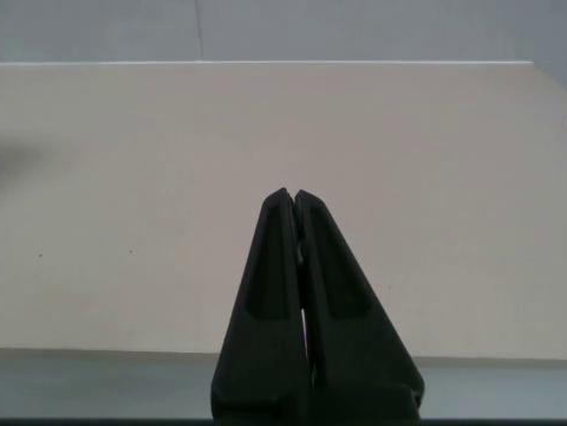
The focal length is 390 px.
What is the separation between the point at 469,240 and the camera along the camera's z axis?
389 millimetres

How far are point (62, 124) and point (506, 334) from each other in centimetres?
56.3

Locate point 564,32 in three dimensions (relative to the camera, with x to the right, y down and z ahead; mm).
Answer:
(539, -347, 757)

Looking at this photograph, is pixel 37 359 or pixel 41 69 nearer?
pixel 37 359

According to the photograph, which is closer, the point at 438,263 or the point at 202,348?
the point at 202,348

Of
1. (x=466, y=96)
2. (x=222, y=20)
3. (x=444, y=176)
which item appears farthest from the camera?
(x=222, y=20)

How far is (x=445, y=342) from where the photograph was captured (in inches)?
12.32

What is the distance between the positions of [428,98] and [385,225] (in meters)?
0.28

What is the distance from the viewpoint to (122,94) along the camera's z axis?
568mm

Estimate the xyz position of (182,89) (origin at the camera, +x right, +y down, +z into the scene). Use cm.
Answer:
(-15.5, -18.9, 58.3)

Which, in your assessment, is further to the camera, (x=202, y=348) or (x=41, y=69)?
(x=41, y=69)

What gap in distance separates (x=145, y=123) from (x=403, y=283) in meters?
0.38

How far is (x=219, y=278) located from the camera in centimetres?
34.8

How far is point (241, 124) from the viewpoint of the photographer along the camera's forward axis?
518 millimetres

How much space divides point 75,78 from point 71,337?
0.46 meters

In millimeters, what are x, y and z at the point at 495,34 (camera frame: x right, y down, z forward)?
(406, -342, 751)

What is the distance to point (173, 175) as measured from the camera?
0.44 metres

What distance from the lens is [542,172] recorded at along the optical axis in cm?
47.1

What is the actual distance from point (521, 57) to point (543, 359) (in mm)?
694

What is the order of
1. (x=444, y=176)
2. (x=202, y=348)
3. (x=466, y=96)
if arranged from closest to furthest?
(x=202, y=348) < (x=444, y=176) < (x=466, y=96)

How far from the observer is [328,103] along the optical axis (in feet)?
1.85

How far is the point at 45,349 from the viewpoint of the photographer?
30.0cm

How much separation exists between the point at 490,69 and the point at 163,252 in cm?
62.2
